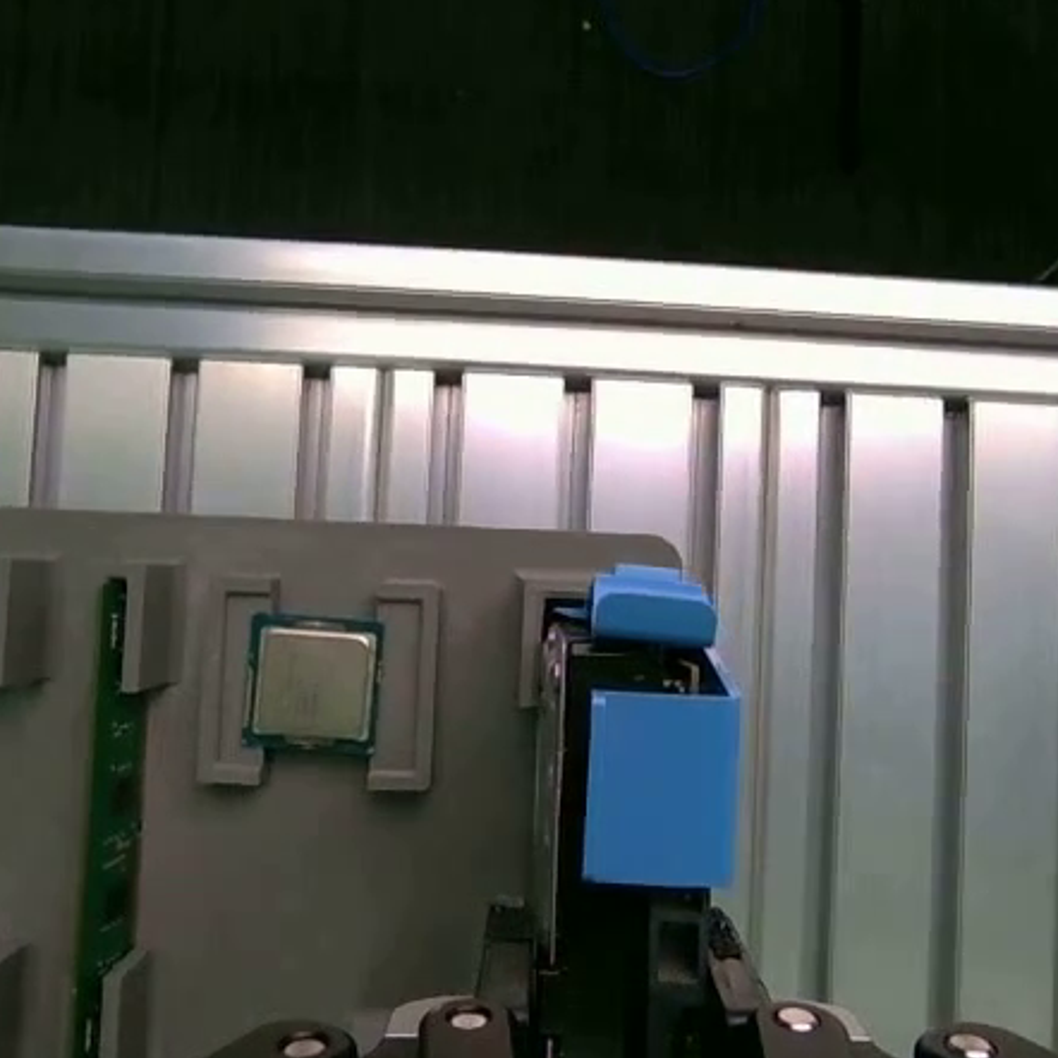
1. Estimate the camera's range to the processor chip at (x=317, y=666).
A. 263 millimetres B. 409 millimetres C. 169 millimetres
A
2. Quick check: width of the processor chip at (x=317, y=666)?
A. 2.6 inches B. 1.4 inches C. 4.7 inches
B
